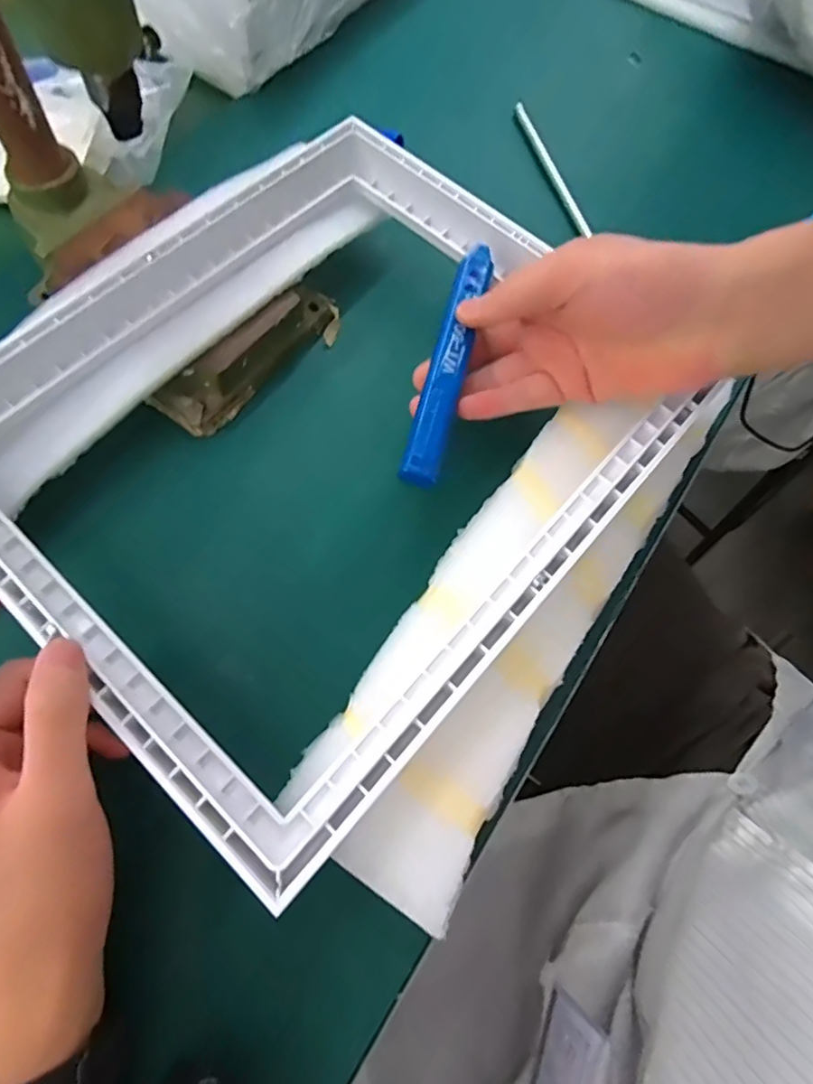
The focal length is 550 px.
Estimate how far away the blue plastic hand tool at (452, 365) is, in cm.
29.2
